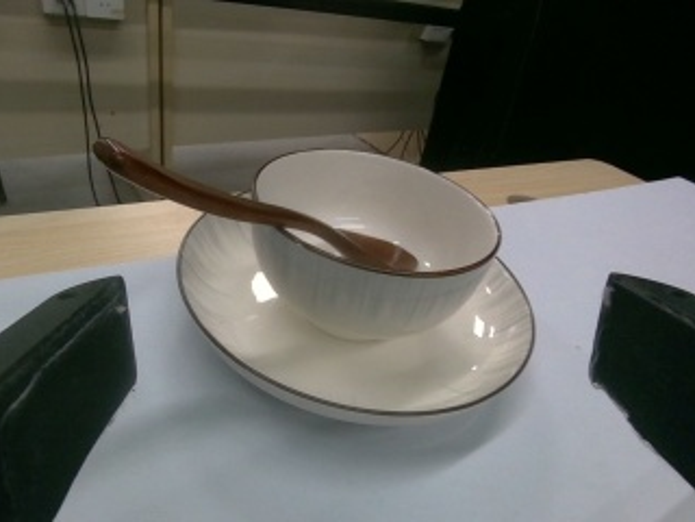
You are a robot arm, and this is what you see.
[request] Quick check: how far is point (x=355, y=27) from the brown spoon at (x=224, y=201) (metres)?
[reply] 1.580 metres
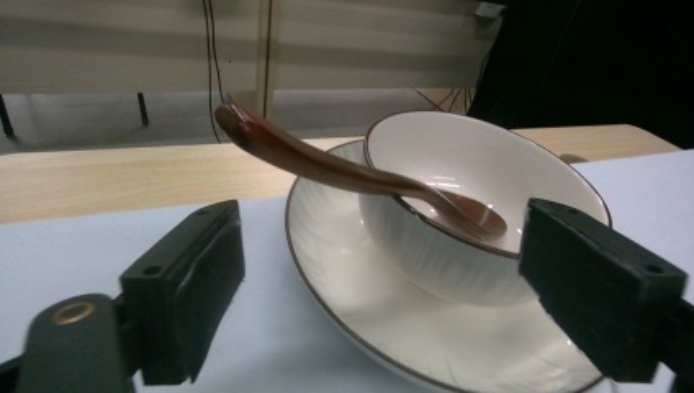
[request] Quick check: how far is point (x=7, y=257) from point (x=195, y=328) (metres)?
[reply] 0.152 metres
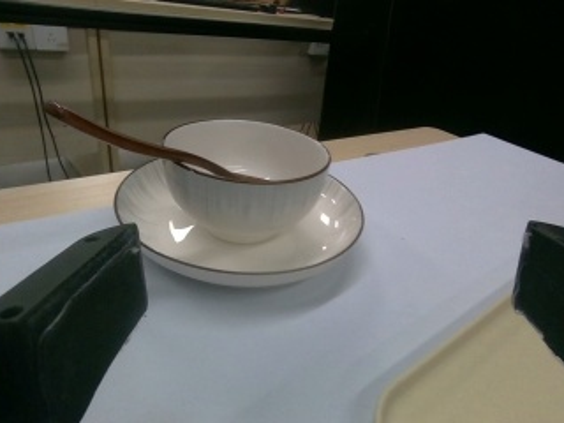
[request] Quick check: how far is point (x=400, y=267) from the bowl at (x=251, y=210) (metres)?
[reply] 0.132 metres
